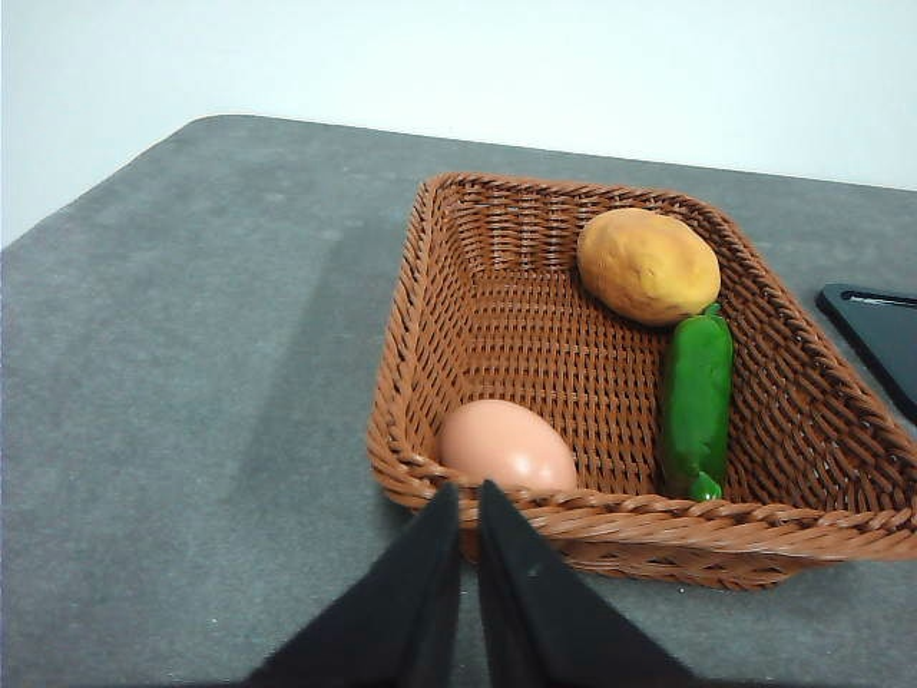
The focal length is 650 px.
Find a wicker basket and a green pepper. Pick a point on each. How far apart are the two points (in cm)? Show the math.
Wicker basket: at (495, 318), depth ≈ 38.4 cm
Green pepper: at (698, 359), depth ≈ 31.4 cm
Gap across the image ≈ 9.8 cm
Depth gap = 38.4 − 31.4 = 7.0 cm
Total distance = √(gap across the image² + depth gap²) = √(9.8² + 7.0²) = 12.0 cm
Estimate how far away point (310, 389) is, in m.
0.330
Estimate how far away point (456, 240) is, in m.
0.403
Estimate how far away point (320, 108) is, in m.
0.703
